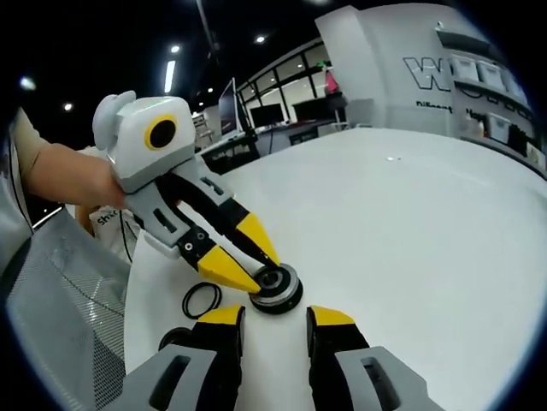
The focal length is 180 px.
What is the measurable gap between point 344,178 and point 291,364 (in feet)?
0.990

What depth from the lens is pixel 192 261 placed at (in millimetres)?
112

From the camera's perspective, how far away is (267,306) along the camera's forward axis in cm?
12.4

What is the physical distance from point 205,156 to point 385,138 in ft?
2.262

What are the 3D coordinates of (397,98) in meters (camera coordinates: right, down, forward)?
(1.346, -1.318, 1.344)

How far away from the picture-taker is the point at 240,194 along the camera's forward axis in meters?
0.372

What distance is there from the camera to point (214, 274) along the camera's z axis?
11.4 centimetres

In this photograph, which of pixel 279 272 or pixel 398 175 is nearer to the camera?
pixel 279 272

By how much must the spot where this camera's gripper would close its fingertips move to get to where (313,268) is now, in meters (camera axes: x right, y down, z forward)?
(0.031, -0.013, 0.036)

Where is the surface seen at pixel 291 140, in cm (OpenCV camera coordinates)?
(18.0, -86.2, 193.0)

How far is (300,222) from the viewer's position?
0.760 ft

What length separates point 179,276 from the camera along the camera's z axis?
0.648 feet

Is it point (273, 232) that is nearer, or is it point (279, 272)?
point (279, 272)

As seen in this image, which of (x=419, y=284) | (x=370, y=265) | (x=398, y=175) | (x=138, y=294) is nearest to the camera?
(x=419, y=284)

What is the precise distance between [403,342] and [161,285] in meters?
0.259

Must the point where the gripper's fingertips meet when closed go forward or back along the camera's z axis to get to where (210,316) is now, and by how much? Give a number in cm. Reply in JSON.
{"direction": "back", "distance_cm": 4.0}

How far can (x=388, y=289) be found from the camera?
0.117 meters

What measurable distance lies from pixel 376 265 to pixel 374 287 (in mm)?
25

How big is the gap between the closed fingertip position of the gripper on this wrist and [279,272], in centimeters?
2.2

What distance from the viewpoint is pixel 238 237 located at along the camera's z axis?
0.143 meters

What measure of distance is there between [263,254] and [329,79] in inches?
100.77

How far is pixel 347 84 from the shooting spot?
5.588 feet

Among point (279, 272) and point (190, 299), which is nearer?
point (279, 272)

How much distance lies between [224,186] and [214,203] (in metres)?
0.022

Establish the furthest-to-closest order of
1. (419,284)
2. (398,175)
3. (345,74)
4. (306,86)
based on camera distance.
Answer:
(306,86) > (345,74) > (398,175) > (419,284)

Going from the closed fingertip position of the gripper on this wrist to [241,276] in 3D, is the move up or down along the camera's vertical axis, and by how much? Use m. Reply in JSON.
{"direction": "up", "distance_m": 0.020}

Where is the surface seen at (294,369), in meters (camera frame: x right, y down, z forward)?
(0.012, 0.101, 0.087)
